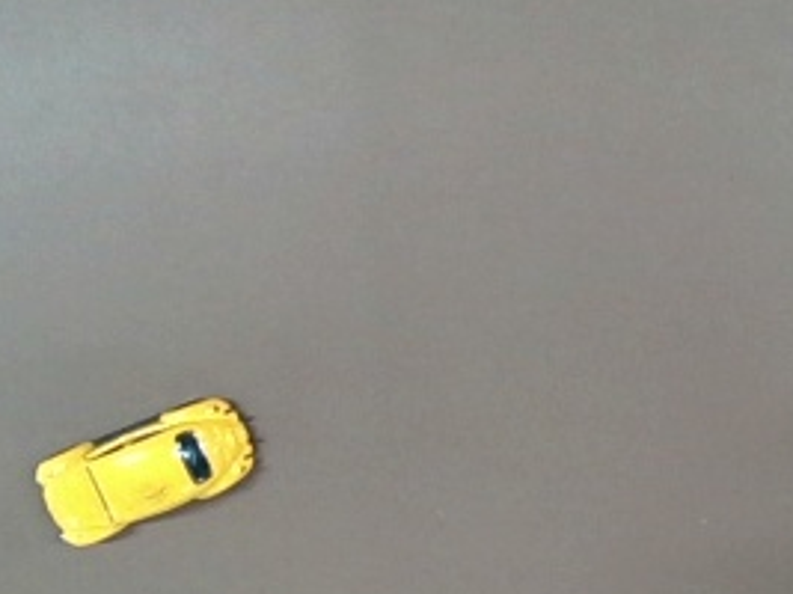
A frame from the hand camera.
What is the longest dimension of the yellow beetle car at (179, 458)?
104 mm
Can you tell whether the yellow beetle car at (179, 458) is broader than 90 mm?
no
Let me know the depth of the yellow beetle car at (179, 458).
542 mm
